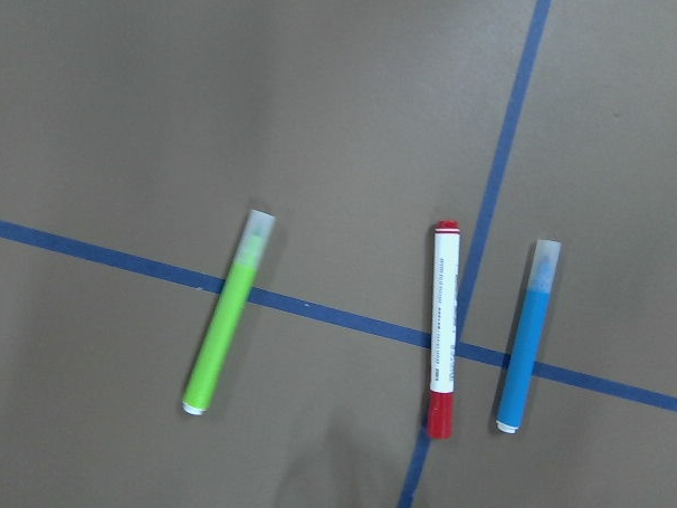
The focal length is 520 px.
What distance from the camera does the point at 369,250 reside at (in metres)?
0.345

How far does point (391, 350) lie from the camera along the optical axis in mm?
349

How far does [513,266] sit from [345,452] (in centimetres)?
17.1

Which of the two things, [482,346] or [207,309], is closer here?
[207,309]

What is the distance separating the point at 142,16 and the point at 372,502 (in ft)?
1.143

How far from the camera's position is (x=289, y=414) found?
341 millimetres

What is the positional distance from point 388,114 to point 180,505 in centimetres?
28.8

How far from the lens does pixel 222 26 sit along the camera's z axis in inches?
12.87

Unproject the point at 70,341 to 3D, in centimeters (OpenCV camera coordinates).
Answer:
(-16.6, 5.4, 32.0)

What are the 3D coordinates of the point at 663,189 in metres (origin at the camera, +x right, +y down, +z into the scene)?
(0.233, -0.046, 0.373)

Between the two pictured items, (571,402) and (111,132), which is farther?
(571,402)

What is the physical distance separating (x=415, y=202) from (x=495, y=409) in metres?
0.154

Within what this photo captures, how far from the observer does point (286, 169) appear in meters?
0.335

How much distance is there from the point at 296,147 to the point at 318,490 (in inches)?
8.95

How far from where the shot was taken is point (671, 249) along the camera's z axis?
37.6 cm

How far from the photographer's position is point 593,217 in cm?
36.6

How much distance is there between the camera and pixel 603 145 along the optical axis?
366 millimetres

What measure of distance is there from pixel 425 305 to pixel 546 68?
7.20 inches

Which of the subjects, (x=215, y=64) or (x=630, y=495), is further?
(x=630, y=495)

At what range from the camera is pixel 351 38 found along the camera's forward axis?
33.8 cm

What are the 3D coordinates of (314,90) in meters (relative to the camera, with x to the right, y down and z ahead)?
(-0.016, -0.106, 0.336)
